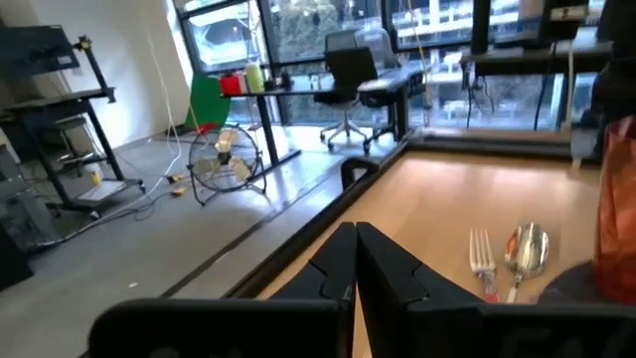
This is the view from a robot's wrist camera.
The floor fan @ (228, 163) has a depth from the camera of 282 centimeters.
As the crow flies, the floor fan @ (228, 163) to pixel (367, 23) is 198 centimeters.
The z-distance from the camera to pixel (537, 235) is 36 centimeters.
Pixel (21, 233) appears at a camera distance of 236 centimeters.
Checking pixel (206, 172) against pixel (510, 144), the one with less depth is pixel (510, 144).
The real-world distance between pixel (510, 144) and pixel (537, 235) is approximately 35 centimeters.
